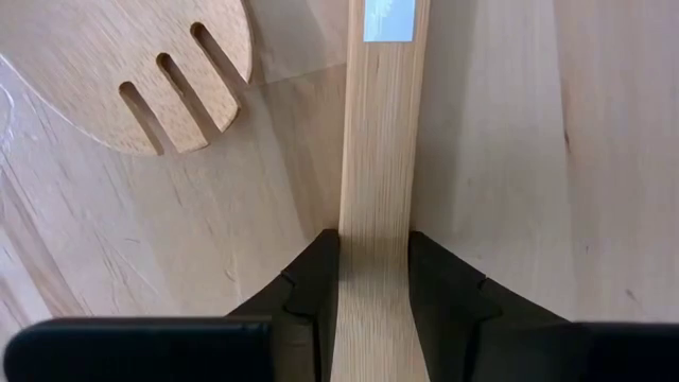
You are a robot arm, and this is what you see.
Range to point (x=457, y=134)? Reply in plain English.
The range from the camera to point (x=457, y=134) is 0.091 meters.
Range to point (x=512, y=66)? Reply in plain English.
The depth of point (x=512, y=66) is 0.085 meters.
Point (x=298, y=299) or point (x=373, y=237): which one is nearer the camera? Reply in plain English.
Point (x=298, y=299) and point (x=373, y=237) differ in depth, and the closer of them is point (x=298, y=299).
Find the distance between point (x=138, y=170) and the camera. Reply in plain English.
The picture puts point (x=138, y=170) at a depth of 0.095 meters.
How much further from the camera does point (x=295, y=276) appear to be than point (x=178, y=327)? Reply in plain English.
Along the optical axis, point (x=295, y=276) lies beyond point (x=178, y=327) by 0.039 meters.
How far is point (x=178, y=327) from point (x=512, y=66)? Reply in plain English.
Measured point to point, point (x=178, y=327) and point (x=512, y=66) are 0.090 meters apart.
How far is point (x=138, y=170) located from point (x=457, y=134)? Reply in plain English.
Point (x=138, y=170) and point (x=457, y=134) are 0.088 meters apart.
